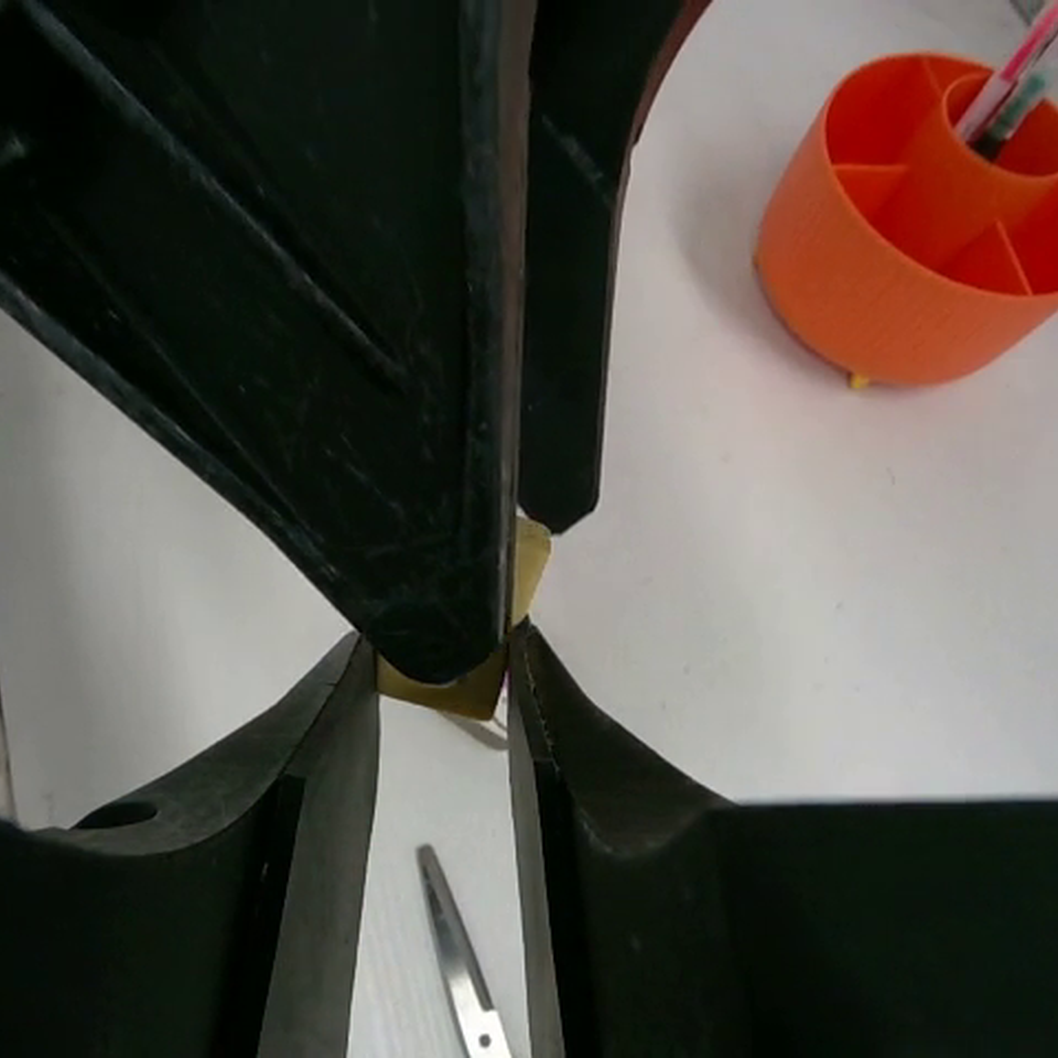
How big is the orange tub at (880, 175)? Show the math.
Real size ≈ 14.0 cm
Edge pixels: (820, 114), (1033, 328)
Apparent size = √((1033 - 820)² + (328 - 114)²) = 302 px
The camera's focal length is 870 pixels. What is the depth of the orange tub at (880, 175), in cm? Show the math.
Distance = focal length × real size / apparent size = 870 × 14.0 / 302 = 40.3 cm
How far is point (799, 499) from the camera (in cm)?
42.7
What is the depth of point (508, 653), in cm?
13.4
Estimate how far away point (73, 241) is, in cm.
9.2
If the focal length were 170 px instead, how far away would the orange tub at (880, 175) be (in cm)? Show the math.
Distance = focal length × real size / apparent size = 170 × 14.0 / 302 = 7.9 cm
